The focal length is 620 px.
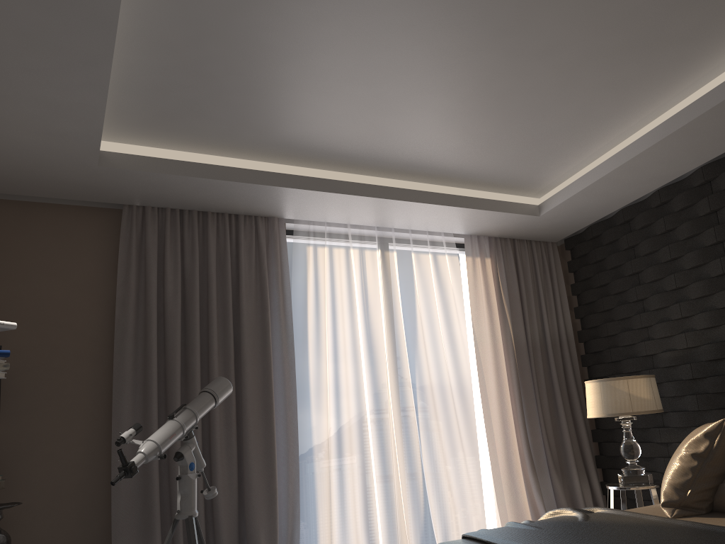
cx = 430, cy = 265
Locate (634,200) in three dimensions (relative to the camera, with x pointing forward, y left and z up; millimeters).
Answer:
(4518, -1478, 476)

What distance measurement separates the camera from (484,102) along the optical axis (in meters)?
3.29

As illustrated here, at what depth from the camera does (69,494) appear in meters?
3.34

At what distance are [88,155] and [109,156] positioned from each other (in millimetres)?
172

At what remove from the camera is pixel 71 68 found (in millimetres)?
2376

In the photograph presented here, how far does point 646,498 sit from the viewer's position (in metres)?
4.43

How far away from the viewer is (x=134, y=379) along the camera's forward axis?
11.7ft

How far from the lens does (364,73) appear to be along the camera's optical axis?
2914 millimetres

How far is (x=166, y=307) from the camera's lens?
3.71 metres

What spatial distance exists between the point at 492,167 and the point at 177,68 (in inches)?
82.6

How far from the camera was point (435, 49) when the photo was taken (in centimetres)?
278

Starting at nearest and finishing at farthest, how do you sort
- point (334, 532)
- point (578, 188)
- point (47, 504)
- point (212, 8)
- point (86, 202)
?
point (212, 8) < point (47, 504) < point (86, 202) < point (334, 532) < point (578, 188)

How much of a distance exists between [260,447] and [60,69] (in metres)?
2.29

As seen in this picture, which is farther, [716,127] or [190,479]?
[716,127]

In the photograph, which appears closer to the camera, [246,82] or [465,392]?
[246,82]

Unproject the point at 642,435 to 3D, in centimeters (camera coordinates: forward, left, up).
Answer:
(449, -152, -122)

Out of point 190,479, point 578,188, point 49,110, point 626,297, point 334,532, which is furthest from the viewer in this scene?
point 626,297

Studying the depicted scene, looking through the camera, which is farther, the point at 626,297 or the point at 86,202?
the point at 626,297

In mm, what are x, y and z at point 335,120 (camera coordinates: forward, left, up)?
(3335, 512, 780)

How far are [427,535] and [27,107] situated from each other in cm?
339

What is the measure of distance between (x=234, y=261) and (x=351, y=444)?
1.43 m

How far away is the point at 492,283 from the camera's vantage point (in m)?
4.99

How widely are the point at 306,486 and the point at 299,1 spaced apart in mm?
2865
